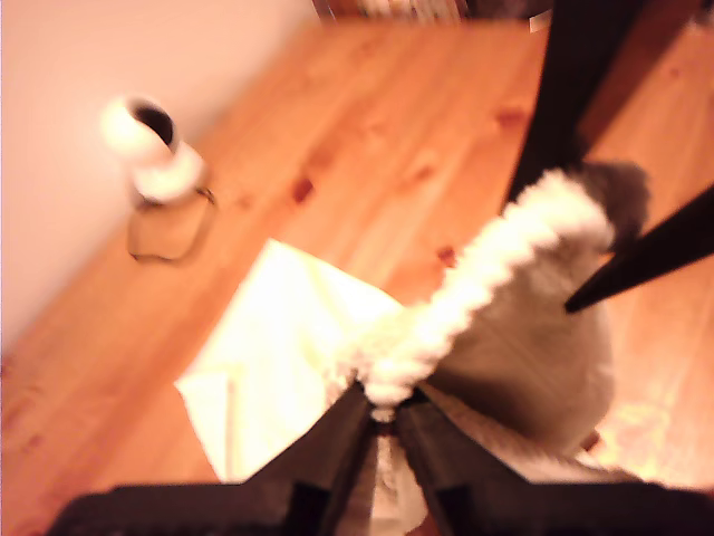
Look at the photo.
(1) Is the point at (501, 373) further away from the camera than the point at (340, 130)?
Solution: No.
(2) Q: distance between the point at (160, 431) and the point at (418, 401), in centimeters?
Solution: 39.4
(3) If you measured straight from the point at (340, 130) to the point at (569, 199) with a ruler, what would you get, in centimeters?
Solution: 52.8
(4) The point at (254, 452) or the point at (474, 181): which one is farther away from the camera?
Solution: point at (474, 181)
(5) Nearer to camera: the point at (418, 401), or the point at (160, 431)?
Solution: point at (418, 401)
(6) camera to the point at (569, 199) distance pls
Give it in centimeters.
Solution: 9.9
